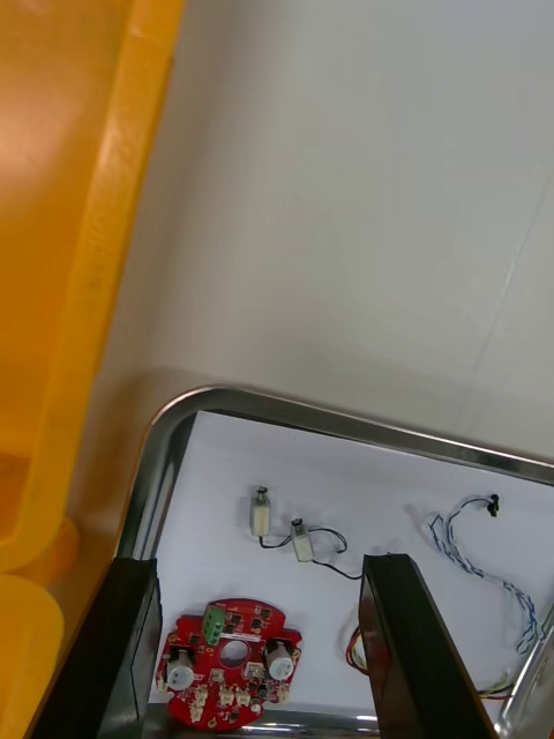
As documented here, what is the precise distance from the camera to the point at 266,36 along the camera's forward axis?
0.725 feet

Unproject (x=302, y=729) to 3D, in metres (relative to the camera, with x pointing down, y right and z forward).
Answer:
(0.263, 0.026, 0.318)

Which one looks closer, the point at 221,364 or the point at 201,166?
the point at 201,166

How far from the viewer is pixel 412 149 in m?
0.246

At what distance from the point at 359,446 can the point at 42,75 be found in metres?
0.254

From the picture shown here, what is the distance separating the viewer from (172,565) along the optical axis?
0.275 meters

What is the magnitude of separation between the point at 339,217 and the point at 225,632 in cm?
26.3

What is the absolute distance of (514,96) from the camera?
0.249 m

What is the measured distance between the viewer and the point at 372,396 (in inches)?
10.80

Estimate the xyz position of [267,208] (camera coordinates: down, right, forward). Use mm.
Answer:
(-79, 1, 239)

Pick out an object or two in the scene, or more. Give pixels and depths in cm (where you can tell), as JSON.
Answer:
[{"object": "red circuit board", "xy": [230, 676], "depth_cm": 29.2}, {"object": "black cable", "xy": [334, 568]}]

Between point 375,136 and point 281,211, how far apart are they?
0.213ft

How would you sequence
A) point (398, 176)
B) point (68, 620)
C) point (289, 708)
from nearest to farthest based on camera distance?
1. point (398, 176)
2. point (68, 620)
3. point (289, 708)

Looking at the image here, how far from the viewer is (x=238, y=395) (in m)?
0.230

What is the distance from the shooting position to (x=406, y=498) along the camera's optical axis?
0.294 meters

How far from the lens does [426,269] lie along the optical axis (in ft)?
0.861

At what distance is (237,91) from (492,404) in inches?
9.36

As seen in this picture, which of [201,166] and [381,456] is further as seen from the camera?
[381,456]
